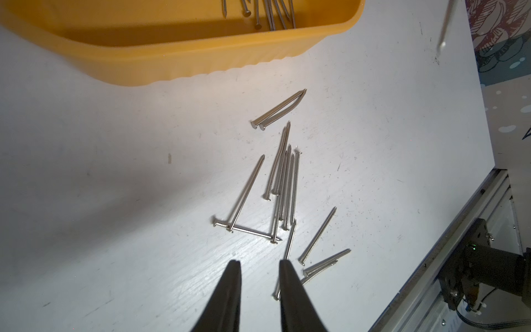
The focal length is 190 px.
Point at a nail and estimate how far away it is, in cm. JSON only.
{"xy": [303, 257], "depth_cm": 20.2}
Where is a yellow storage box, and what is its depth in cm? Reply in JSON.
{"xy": [177, 30], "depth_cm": 15.4}
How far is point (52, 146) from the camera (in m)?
0.121
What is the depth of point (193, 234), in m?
0.156
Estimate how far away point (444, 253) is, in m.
0.342
